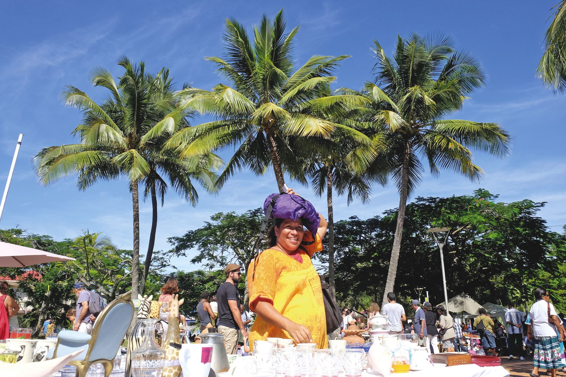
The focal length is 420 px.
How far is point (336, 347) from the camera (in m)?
1.74
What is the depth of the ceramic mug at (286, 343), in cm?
177.2
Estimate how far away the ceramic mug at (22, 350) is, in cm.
166.8
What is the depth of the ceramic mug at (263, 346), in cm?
169.1
